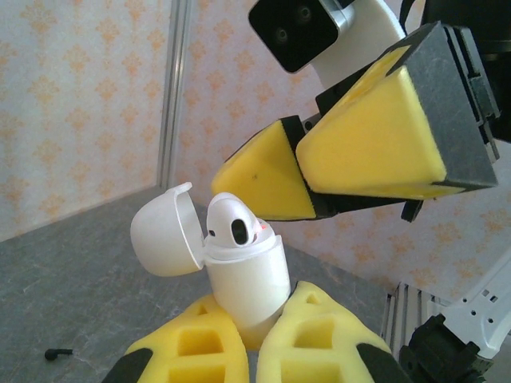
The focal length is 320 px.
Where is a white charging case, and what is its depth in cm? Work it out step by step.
Position in the image: (249, 276)
Endpoints: (149, 202), (283, 305)
Apparent size = √((283 - 149)² + (305 - 202)²) = 169 px
Physical size ≈ 4.1 cm
Distance from the camera = focal length × physical size / apparent size = 320 × 4.1 / 169 = 7.8 cm
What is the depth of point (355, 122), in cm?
8.9
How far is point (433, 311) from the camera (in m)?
0.673
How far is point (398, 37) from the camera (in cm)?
15.3
